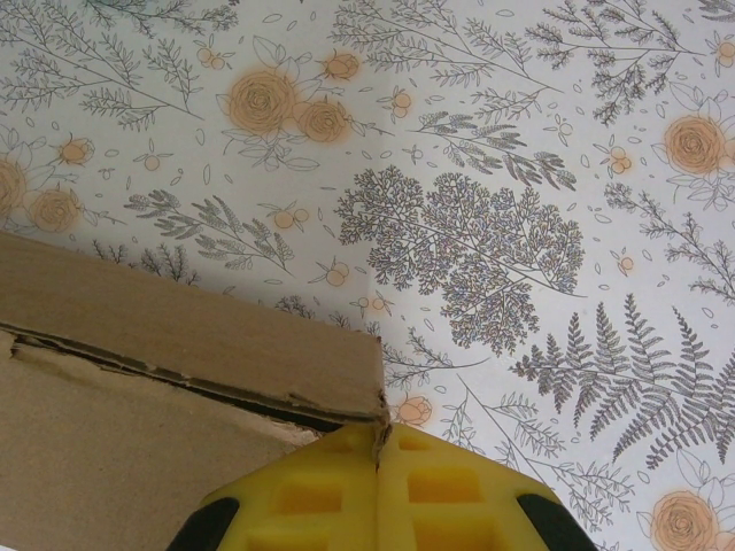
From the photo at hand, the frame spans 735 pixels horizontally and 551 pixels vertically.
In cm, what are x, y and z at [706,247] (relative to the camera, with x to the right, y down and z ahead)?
(21.5, -1.8, 28.4)

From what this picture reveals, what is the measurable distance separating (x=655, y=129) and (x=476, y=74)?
123mm

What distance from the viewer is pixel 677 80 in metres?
0.29

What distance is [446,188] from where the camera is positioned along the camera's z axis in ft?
0.92

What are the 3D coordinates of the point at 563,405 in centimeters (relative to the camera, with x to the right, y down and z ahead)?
(11.7, 7.9, 27.0)

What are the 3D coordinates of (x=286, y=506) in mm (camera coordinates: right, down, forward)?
(-13, 36, 70)

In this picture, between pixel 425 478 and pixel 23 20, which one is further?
pixel 23 20

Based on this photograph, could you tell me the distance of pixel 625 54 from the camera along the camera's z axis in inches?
11.63

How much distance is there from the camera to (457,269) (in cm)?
27.7

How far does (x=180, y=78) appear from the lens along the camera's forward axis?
11.14 inches

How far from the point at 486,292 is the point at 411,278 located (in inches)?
1.84

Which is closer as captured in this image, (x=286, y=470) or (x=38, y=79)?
(x=286, y=470)

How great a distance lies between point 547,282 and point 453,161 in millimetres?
96

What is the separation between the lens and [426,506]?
0.06m

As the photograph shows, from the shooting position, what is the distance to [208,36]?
0.29 meters

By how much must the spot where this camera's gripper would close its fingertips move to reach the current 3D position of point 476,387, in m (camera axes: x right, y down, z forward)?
(0.062, 0.032, 0.176)

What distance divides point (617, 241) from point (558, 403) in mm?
108

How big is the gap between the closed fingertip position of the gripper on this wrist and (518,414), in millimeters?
202

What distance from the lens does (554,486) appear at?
0.869 feet

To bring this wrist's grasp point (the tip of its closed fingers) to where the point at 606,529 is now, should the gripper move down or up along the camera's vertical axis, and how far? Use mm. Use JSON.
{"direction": "down", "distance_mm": 116}

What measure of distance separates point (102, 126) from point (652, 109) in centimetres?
35.4

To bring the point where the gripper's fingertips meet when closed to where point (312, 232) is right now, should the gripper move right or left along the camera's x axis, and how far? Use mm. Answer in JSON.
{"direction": "left", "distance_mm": 37}

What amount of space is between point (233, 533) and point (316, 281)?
0.718 feet

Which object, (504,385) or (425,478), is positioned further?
(504,385)

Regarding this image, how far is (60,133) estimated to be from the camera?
0.907 ft
